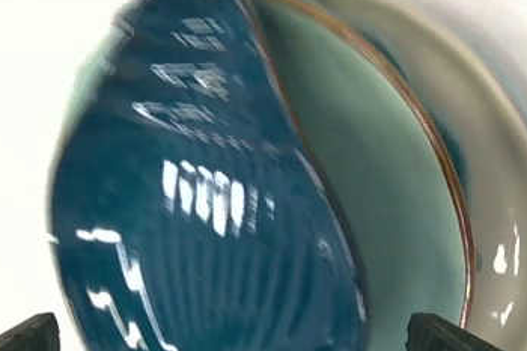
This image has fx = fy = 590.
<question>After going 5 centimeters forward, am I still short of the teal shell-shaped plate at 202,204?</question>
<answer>Yes</answer>
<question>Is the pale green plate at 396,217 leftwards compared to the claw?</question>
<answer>No</answer>
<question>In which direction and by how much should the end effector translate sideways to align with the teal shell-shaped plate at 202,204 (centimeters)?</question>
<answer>Left by 1.0 centimeters</answer>
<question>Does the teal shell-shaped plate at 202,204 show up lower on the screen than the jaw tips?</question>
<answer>No</answer>
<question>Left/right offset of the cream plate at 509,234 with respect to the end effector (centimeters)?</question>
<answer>Right by 9.8 centimeters</answer>
